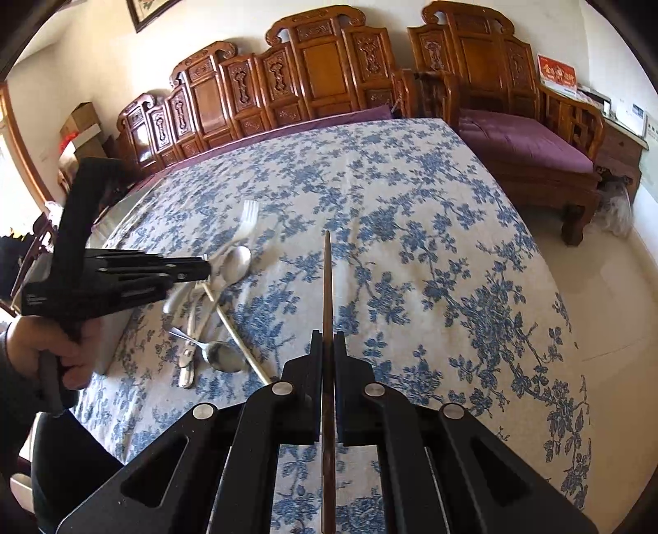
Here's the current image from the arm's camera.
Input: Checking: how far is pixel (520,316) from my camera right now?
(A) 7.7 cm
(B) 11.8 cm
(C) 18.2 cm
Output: C
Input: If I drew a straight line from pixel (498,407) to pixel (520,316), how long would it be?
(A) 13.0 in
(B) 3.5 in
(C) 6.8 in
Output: B
